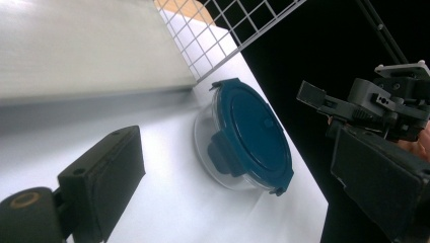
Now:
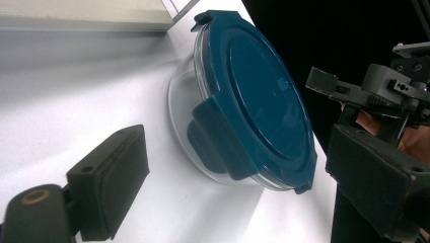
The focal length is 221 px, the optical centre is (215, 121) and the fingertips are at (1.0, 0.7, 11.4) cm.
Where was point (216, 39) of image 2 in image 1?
[224, 96]
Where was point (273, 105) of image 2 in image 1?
[260, 137]
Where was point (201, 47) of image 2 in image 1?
[216, 100]
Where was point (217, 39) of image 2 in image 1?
[225, 96]
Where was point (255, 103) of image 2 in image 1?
[248, 136]
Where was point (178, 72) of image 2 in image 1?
[200, 114]
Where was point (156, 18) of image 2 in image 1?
[186, 82]
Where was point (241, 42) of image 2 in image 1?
[240, 96]
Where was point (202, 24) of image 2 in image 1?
[216, 87]
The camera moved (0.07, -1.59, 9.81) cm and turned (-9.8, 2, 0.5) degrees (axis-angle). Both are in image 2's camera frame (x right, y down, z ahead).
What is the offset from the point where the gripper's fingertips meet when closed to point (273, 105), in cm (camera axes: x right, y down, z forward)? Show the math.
Same point in image 1: (260, 137)
Lens distortion: small
Corrected for the turn = (260, 137) rotated by (9.8, -2, -0.5) degrees = (252, 99)
Disparity in x = 252 − 273 = -21 px
Pixels from centre = 252 − 215 = 37 px
Depth = (focal length × move right − pixels from centre × move ahead) ÷ disparity = (221 × 0.07 − 37 × 9.81) ÷ (-21) = (15.47 − 362.97) ÷ (-21) = -347.5 ÷ (-21) = 16.5 cm
Right of the camera = (x − centre x) × depth ÷ focal length = (273 − 215) × 16.5 ÷ 221 = 4.3 cm
Down from the camera = (y − centre y) × depth ÷ focal length = (105 − 121) × 16.5 ÷ 221 = -1.2 cm
Offset = (right, down, depth) − fingertips = (4.3, -1.2, 16.5) − (1.0, 0.7, 11.4) = (3.3, -1.9, 5.1) cm
Between the fingers? no
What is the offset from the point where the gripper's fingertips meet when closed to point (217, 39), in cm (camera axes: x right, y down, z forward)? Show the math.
Same point in image 1: (225, 96)
Lens distortion: small
Corrected for the turn = (225, 96) rotated by (9.8, -2, -0.5) degrees = (217, 57)
Disparity in y = 57 − 39 = 18 px
Pixels from centre = 57 − 121 = -64 px
Depth = (focal length × move down − pixels from centre × move ahead) ÷ disparity = (221 × (-1.59) − (-64) × 9.81) ÷ 18 = (-351.39 − (-627.84)) ÷ 18 = 276.45 ÷ 18 = 15.4 cm
Right of the camera = (x − centre x) × depth ÷ focal length = (217 − 215) × 15.4 ÷ 221 = 0.1 cm
Down from the camera = (y − centre y) × depth ÷ focal length = (39 − 121) × 15.4 ÷ 221 = -5.7 cm
Offset = (right, down, depth) − fingertips = (0.1, -5.7, 15.4) − (1.0, 0.7, 11.4) = (-0.9, -6.4, 4.0) cm
Between the fingers? no
